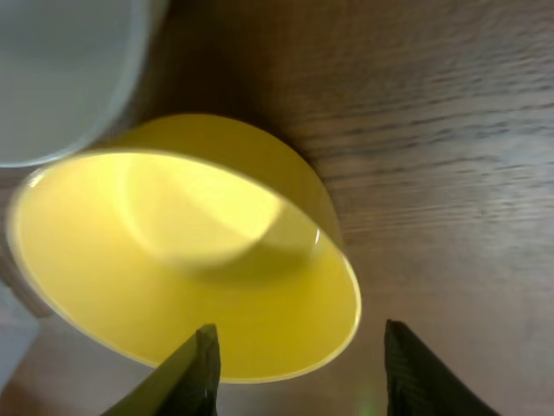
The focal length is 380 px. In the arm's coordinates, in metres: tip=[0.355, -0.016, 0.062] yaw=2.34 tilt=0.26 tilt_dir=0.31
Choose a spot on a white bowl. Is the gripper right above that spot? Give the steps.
White bowl: at (36, 59)
Going straight down, the gripper lands at: (314, 189)
Error right in the image ≈ -0.103 m
Error up in the image ≈ 0.045 m
Image right, in the arm's axes = (cos(yaw), sin(yaw)) = (cos(2.34), sin(2.34)) = (-0.696, 0.718)
Image up, in the arm's axes = (-sin(yaw), cos(yaw)) = (-0.718, -0.696)
Move = error right × image right + error up × image up = -0.103 × (-0.696, 0.718) + 0.045 × (-0.718, -0.696) = (0.039, -0.105) m
Goal = tip + move = (0.355, -0.016) + (0.039, -0.105) = (0.394, -0.121) m
Length of the move = √(0.039² + (-0.105)²) = 0.112 m
Lined up (within 0.02 m)? 0.112 ≥ 0.02, so no
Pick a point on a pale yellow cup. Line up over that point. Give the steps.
Pale yellow cup: at (174, 235)
Going straight down, the gripper lands at: (314, 189)
Error right in the image ≈ -0.065 m
Error up in the image ≈ -0.033 m
Image right, in the arm's axes = (cos(yaw), sin(yaw)) = (cos(2.34), sin(2.34)) = (-0.696, 0.718)
Image up, in the arm's axes = (-sin(yaw), cos(yaw)) = (-0.718, -0.696)
Move = error right × image right + error up × image up = -0.065 × (-0.696, 0.718) + (-0.033) × (-0.718, -0.696) = (0.069, -0.024) m
Goal = tip + move = (0.355, -0.016) + (0.069, -0.024) = (0.424, -0.040) m
Length of the move = √(0.069² + (-0.024)²) = 0.073 m
Already lined up (within 0.02 m)? 0.073 ≥ 0.02, so no
